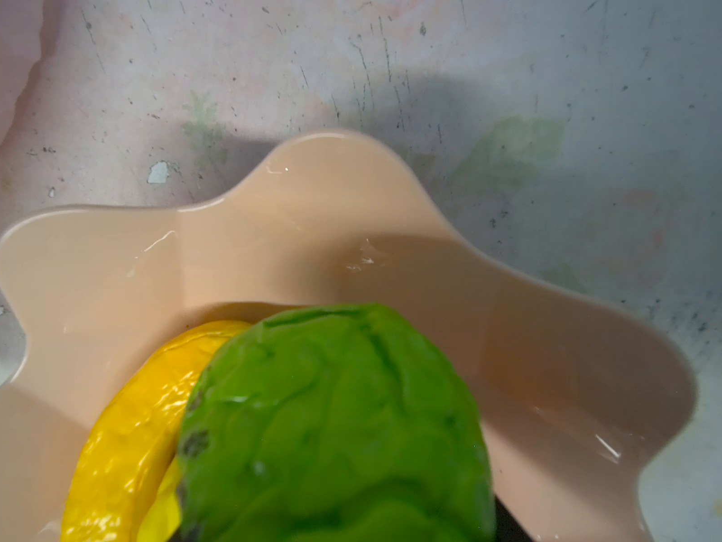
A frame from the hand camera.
Question: What's the camera depth reading for the surface at (614, 292) in cm?
Answer: It's roughly 15.1 centimeters from the lens.

Question: Find the distance between the banana at (126, 445) and the camera. Answer in cm.
Answer: About 9.1 centimeters.

Question: How far away from the viewer does the peach bowl at (322, 188) sit in cm?
Answer: I'd say 8.9 centimeters.

Question: what is distance between the banana at (126, 445) and the peach bowl at (322, 188)
Answer in cm.
Answer: It's about 9.9 centimeters.

Question: Is the surface at (466, 515) more than 10 centimeters from where the picture was taken? True or false?
Answer: false

Question: Can you tell how far the surface at (40, 399) is from the camera in cm?
Answer: 10.5 centimeters from the camera.

Question: Please tell me the depth of the surface at (60, 129) as seen from the camera. Answer in cm.
Answer: Somewhere near 14.7 centimeters.

